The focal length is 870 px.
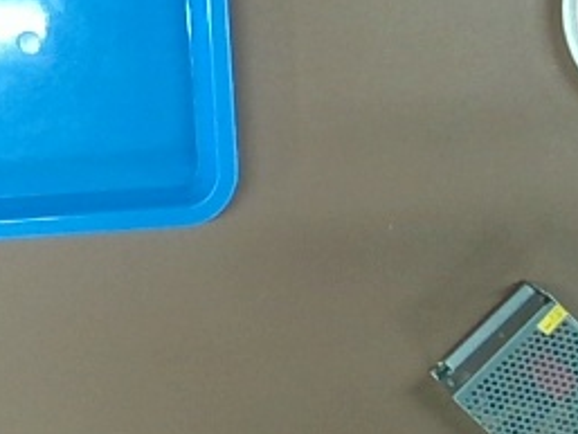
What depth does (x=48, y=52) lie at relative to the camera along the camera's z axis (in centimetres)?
58.8

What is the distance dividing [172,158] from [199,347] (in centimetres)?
14.0

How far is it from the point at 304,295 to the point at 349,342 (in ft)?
0.16

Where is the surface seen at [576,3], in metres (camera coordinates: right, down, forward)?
(0.196, -0.148, 0.622)

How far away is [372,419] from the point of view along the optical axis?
67.1cm

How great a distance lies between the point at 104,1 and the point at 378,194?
0.783ft

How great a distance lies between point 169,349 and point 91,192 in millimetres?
129

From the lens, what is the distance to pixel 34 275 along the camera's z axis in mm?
614

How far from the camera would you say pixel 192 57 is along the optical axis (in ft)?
1.96

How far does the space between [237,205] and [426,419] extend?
0.708ft

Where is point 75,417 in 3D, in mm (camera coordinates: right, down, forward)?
(-158, 148, 637)

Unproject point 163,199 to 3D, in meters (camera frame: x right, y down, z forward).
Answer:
(-0.088, -0.013, 0.602)

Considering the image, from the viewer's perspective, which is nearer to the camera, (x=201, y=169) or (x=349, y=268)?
(x=201, y=169)

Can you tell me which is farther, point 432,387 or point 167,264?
point 432,387

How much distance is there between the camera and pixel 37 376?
62.7 centimetres

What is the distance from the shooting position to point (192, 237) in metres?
0.63

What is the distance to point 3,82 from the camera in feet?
1.93

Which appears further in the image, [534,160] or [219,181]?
[534,160]

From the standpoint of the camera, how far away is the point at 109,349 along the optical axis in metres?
0.63

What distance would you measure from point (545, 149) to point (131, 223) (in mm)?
302

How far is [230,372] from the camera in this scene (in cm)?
64.8
